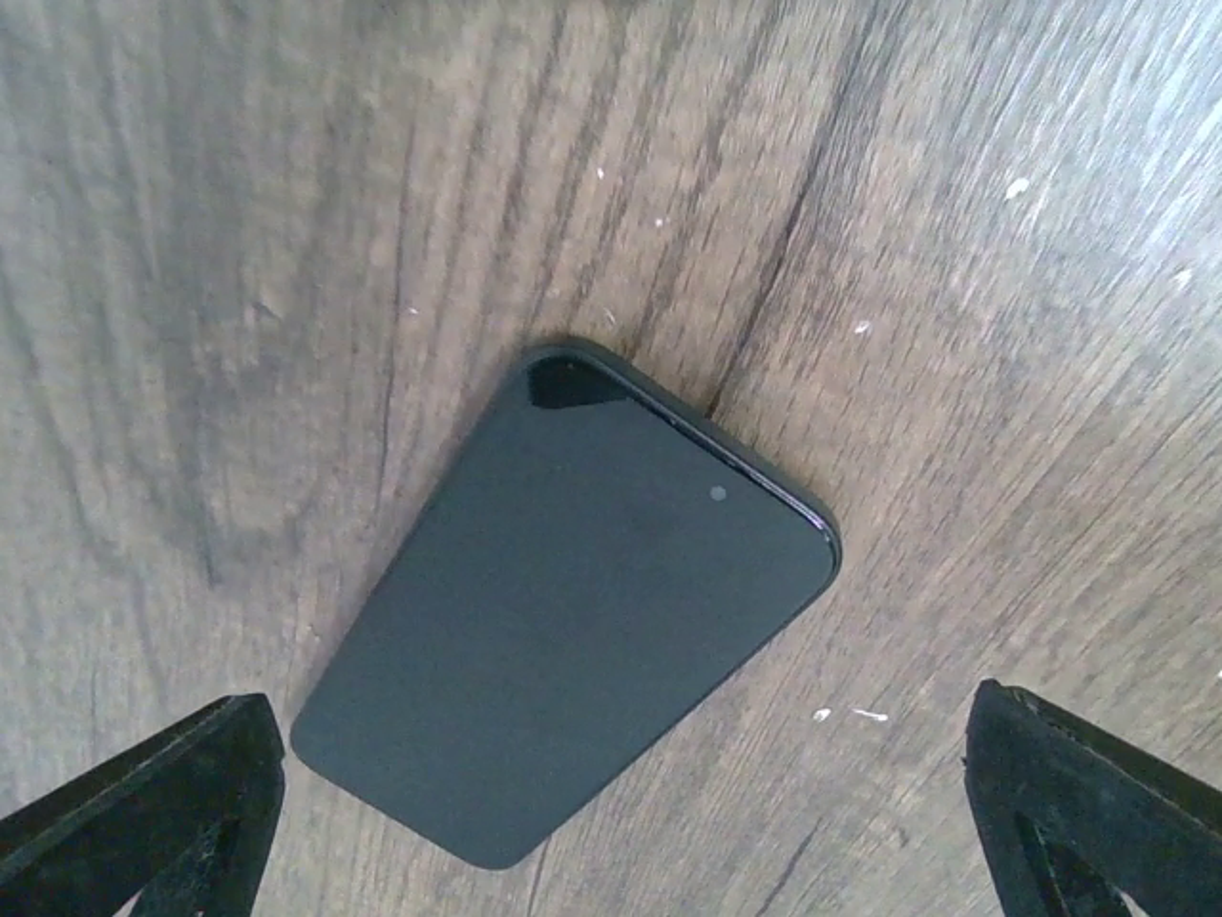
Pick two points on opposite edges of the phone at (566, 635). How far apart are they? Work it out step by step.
Actual size ≈ 7.0 cm
Edge pixels: (414, 526), (680, 717)
Size in pixels = √((680 − 414)² + (717 − 526)²) = 327 px
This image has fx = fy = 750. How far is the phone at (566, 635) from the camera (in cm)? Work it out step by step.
Distance = focal length × actual size / size in pixels = 750 × 7.0 / 327 = 16.1 cm
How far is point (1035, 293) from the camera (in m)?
0.119
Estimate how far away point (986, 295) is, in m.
0.121
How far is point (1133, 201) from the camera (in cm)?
11.1
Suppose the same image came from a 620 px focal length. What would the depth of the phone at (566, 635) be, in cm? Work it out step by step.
Distance = focal length × actual size / size in pixels = 620 × 7.0 / 327 = 13.3 cm
